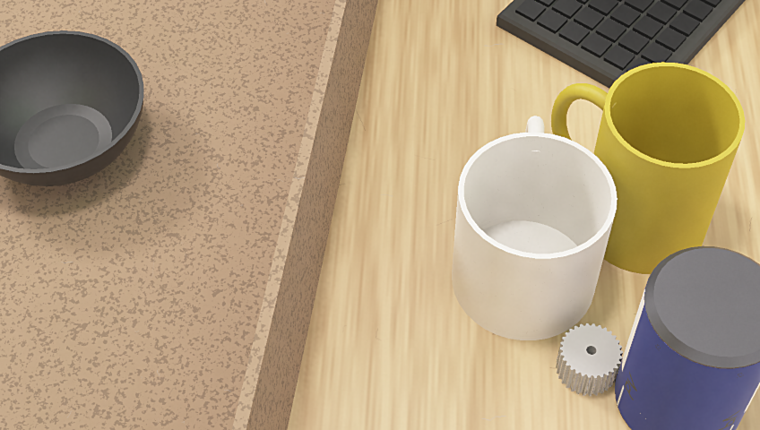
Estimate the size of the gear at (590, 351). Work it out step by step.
Actual size ≈ 4.1 cm
Endpoints: (579, 392), (598, 326)
Size in the image = √((598 − 579)² + (392 − 326)²) = 69 px
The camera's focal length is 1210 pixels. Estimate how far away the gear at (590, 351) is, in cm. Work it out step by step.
Depth = focal length × actual size / size in the image = 1210 × 4.1 / 69 = 71.9 cm
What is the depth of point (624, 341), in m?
0.734
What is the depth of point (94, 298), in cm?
75.0
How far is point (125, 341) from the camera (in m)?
0.732
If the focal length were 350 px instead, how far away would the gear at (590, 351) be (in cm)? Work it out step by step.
Depth = focal length × actual size / size in the image = 350 × 4.1 / 69 = 20.8 cm
